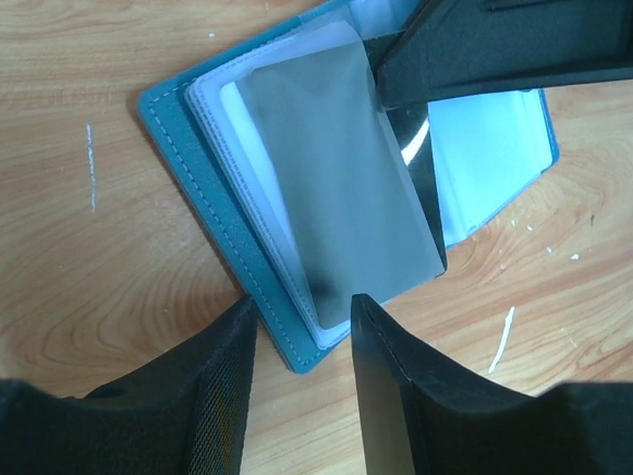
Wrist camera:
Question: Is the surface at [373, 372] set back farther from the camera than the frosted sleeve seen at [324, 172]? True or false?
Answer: false

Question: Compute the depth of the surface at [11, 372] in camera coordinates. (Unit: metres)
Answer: The surface at [11, 372] sits about 0.116 metres away.

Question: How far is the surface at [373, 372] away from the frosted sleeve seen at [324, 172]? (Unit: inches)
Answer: About 2.6 inches.

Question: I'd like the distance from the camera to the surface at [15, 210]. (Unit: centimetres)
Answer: The depth is 11.5 centimetres.

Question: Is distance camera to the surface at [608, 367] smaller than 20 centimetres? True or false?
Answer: false

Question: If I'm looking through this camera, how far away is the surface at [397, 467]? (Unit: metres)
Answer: Looks like 0.075 metres.

